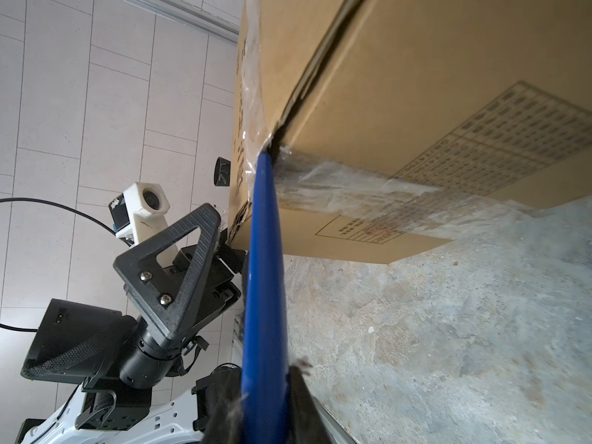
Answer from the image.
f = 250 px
**Question:** Please report the distance between the lens and the spot at [537, 310]. (in centimeters) Roughly is fine.
**Answer:** 19 centimeters.

**Question:** Tell me the distance from the viewpoint to the spot at [350, 389]. (in centimeters) Roughly is fine.
**Answer:** 32 centimeters.

**Question:** Give the depth of the spot at [166, 154] relative to the camera. (in centimeters) Roughly is fine.
**Answer:** 63 centimeters.

**Question:** the depth at the spot at [29, 234], in centimeters? Roughly is fine.
**Answer:** 49 centimeters.

**Question:** Along the viewing direction, how far away is the spot at [36, 385], in centimeters? Roughly is fine.
**Answer:** 48 centimeters.

**Question:** Order the spot at [398, 252] and the spot at [78, 52] by distance to the camera: which is closest?
**Answer:** The spot at [398, 252].

